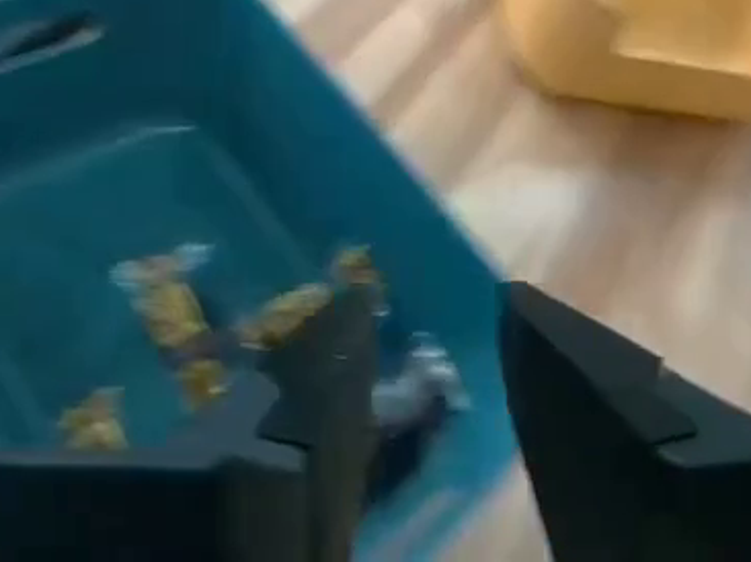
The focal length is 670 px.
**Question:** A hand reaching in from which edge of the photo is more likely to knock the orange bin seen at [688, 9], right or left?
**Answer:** right

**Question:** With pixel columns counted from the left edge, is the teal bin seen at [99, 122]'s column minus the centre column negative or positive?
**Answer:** negative

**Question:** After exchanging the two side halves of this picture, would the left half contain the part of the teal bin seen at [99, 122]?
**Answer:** no

